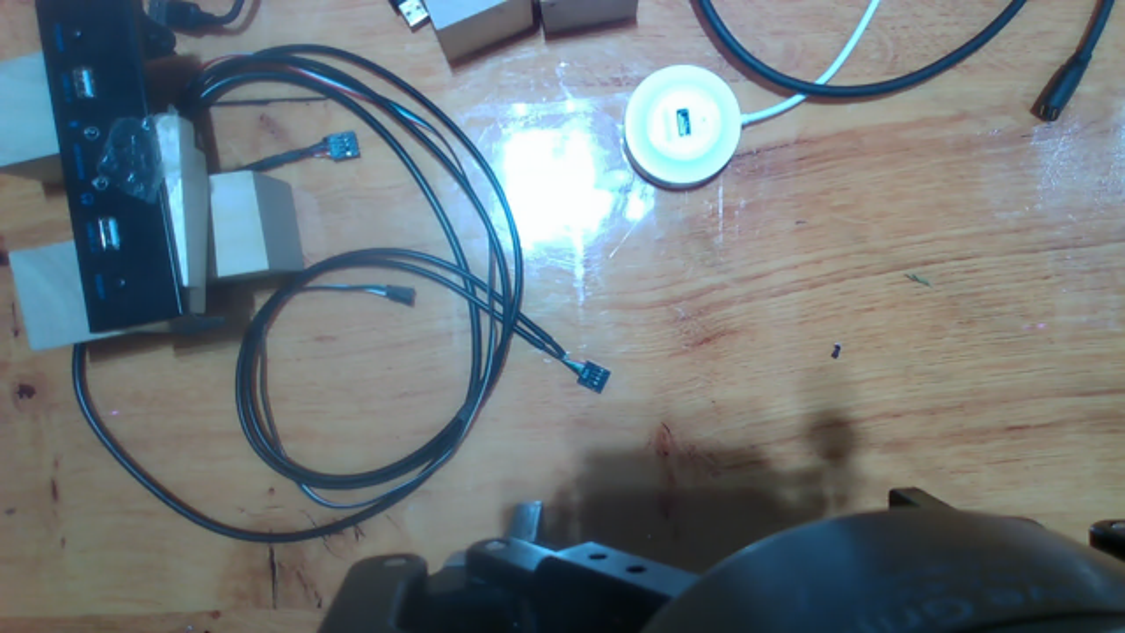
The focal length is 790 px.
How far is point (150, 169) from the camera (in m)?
0.343
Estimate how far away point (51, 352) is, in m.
0.428
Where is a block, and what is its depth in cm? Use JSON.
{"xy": [255, 234], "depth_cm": 37.5}
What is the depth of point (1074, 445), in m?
0.426
